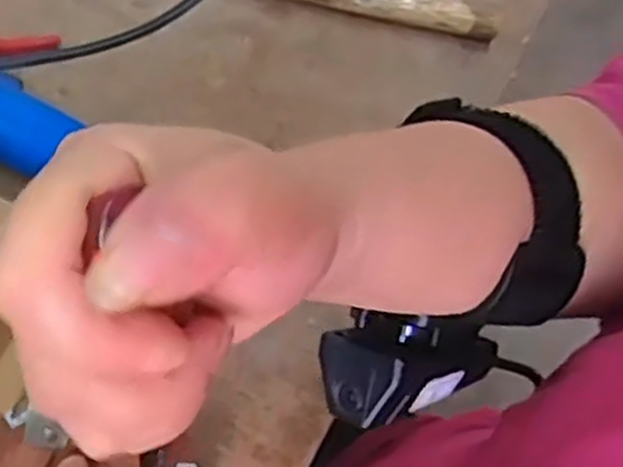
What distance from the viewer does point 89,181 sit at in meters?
0.160

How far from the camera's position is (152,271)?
0.462ft

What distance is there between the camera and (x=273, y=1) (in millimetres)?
510

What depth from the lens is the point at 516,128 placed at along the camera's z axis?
0.966 feet

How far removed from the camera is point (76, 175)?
6.27 inches

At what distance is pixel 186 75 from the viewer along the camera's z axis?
0.474m
